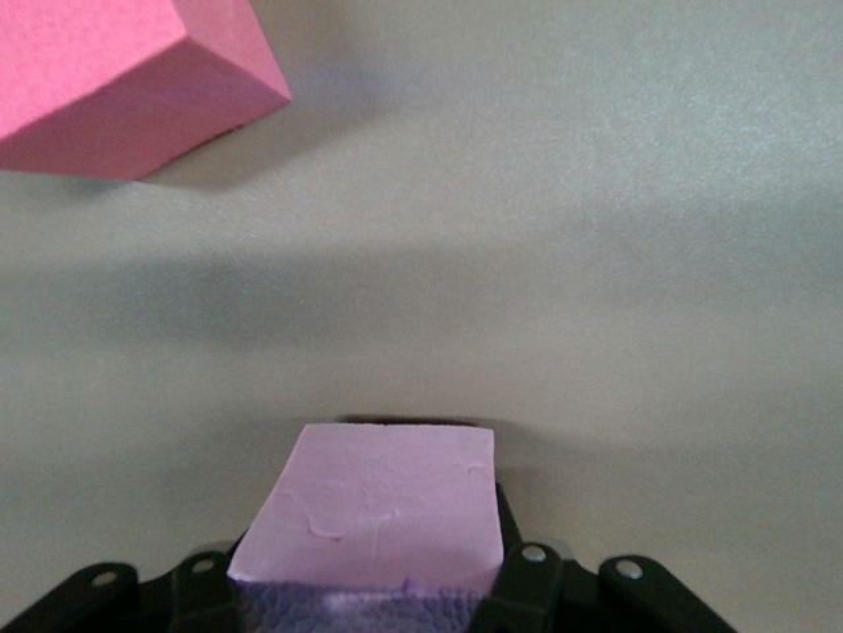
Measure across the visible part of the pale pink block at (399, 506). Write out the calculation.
Physical size: about 5.3 cm
Opposite edges: (266, 503), (497, 509)
Size in pixels = sqrt((497 - 266)^2 + (509 - 503)^2) = 231 px
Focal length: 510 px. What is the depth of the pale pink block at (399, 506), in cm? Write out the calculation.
Distance = focal length * physical size / size in pixels = 510 * 5.3 / 231 = 11.7 cm
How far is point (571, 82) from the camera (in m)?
0.146
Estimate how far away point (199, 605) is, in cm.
9.2
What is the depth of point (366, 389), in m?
0.170
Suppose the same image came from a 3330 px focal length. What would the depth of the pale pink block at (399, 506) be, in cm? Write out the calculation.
Distance = focal length * physical size / size in pixels = 3330 * 5.3 / 231 = 76.4 cm
